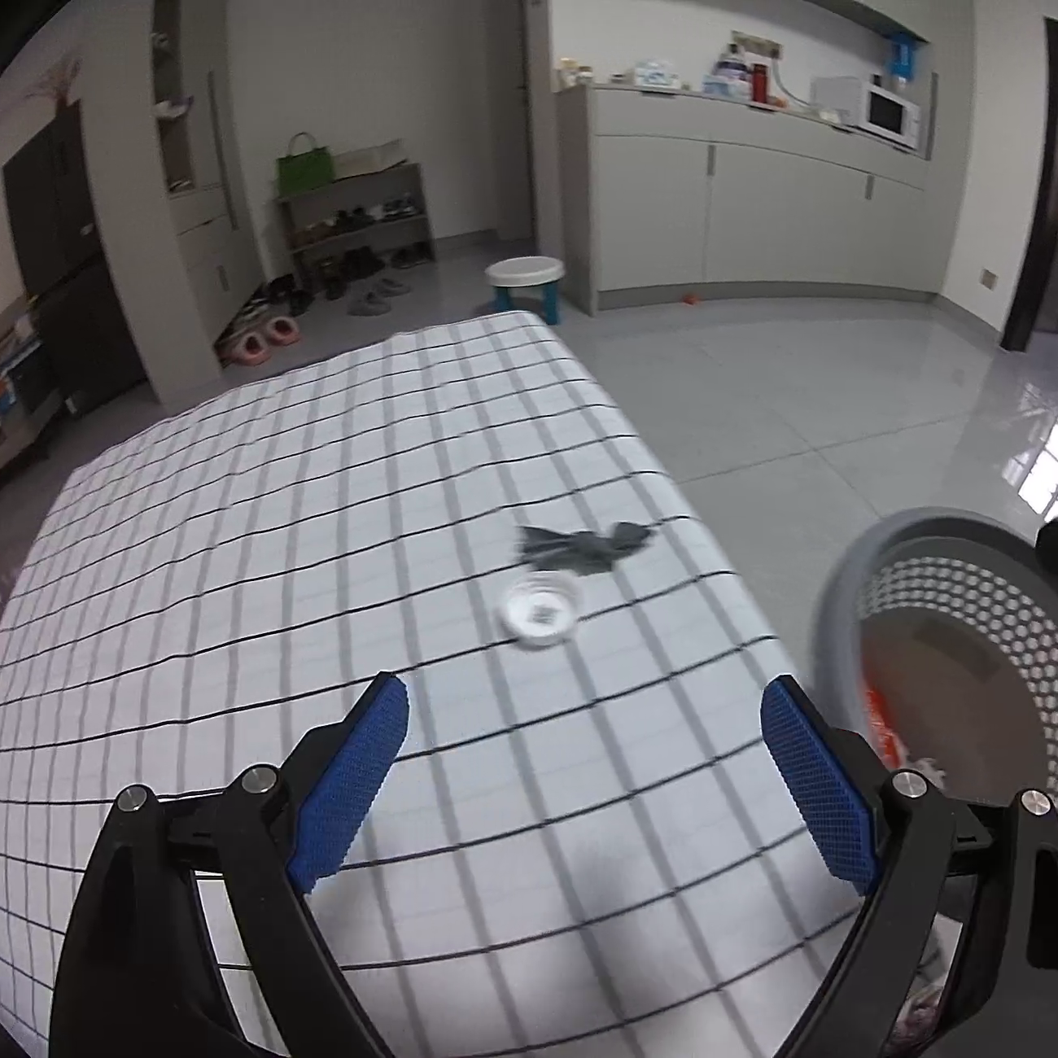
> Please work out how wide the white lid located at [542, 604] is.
0.042 metres
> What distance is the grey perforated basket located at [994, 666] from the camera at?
0.299 metres
